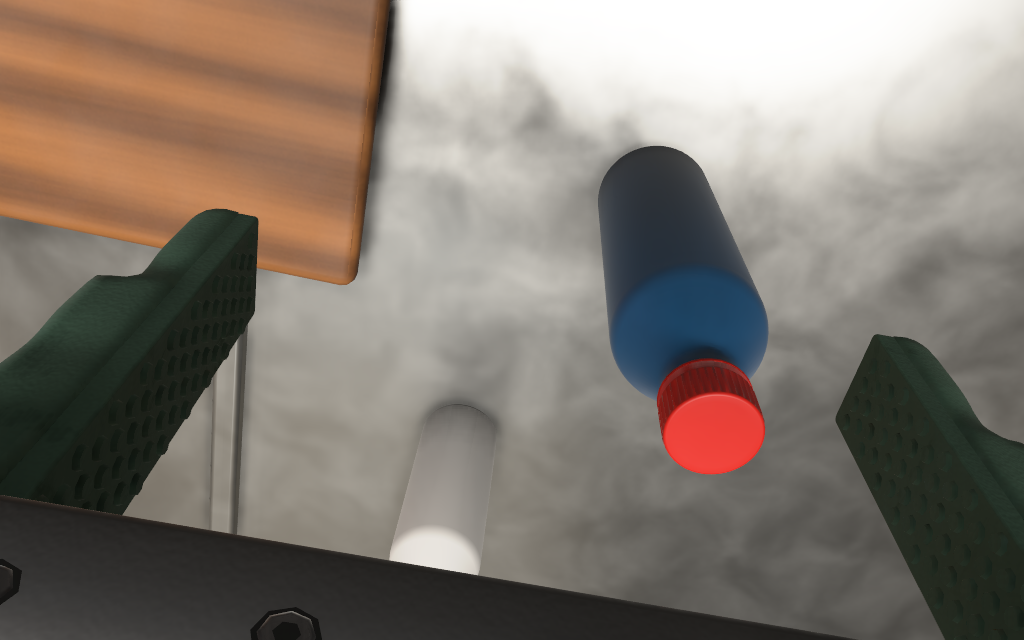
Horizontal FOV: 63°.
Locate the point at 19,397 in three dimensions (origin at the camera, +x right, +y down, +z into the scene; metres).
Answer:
(-0.054, 0.009, 0.092)

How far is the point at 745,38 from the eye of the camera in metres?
0.415

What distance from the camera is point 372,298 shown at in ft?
1.630

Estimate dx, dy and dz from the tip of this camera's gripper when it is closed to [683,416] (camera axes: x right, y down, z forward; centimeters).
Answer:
(4.4, 3.0, 10.6)

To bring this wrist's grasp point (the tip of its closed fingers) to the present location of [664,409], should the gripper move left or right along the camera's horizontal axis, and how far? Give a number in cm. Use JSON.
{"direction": "right", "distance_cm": 4.0}

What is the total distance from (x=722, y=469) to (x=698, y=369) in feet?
0.108

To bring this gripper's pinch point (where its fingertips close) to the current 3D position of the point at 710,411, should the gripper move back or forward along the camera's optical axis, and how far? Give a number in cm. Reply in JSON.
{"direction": "forward", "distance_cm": 10.5}

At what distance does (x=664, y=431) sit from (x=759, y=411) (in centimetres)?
3.0

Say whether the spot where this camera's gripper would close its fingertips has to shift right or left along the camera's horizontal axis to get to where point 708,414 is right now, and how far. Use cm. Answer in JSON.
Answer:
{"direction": "right", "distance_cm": 5.2}

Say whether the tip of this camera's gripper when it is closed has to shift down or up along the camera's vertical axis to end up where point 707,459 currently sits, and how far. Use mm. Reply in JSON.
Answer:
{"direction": "down", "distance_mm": 44}

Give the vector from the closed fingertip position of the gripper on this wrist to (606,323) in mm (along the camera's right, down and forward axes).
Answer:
(47, 2, 342)

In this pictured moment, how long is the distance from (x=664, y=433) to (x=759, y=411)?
0.098ft

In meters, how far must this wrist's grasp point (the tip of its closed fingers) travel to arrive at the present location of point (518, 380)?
0.367

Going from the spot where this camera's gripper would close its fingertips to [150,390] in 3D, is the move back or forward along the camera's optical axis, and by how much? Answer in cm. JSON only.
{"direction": "back", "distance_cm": 4.5}

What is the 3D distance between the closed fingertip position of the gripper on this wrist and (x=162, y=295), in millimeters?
68

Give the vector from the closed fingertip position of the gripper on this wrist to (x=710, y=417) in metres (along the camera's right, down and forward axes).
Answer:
(0.053, 0.030, 0.106)

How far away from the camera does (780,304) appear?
0.482m

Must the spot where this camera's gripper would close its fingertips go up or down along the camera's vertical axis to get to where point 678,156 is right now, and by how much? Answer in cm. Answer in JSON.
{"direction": "up", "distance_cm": 8.4}

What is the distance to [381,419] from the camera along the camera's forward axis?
0.538 meters

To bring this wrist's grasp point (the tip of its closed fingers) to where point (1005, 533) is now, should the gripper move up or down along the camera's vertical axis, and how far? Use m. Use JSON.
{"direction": "down", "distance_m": 0.027}
